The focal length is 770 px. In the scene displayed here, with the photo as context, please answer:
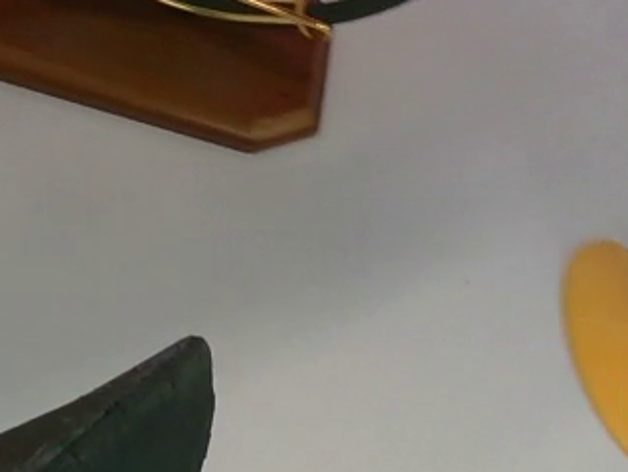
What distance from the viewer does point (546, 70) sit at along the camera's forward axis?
1.834 feet

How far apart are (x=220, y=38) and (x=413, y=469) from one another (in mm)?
260

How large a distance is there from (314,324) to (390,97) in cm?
16.7

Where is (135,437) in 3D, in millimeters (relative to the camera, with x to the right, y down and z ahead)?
(-25, 29, 115)

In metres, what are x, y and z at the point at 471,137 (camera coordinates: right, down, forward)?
(0.105, -0.066, 0.505)

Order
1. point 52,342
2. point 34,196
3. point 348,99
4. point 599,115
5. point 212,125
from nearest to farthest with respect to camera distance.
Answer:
point 52,342, point 34,196, point 212,125, point 348,99, point 599,115

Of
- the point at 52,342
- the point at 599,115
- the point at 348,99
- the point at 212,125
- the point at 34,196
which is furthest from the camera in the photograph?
the point at 599,115

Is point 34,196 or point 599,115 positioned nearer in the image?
point 34,196

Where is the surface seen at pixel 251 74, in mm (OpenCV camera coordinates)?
(-33, -91, 447)

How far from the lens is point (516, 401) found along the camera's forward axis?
1.413 ft

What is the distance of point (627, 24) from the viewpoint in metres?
0.622

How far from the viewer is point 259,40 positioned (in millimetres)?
459

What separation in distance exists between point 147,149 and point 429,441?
21.4 centimetres

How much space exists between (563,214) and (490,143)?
2.73 inches

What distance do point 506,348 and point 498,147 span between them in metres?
0.143

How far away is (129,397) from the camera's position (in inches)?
4.56

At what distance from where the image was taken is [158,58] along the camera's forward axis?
1.416ft

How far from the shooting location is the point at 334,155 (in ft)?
1.511

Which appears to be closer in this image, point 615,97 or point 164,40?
point 164,40

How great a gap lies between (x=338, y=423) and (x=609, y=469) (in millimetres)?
173

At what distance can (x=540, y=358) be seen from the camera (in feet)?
1.475

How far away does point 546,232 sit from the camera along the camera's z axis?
0.493 m
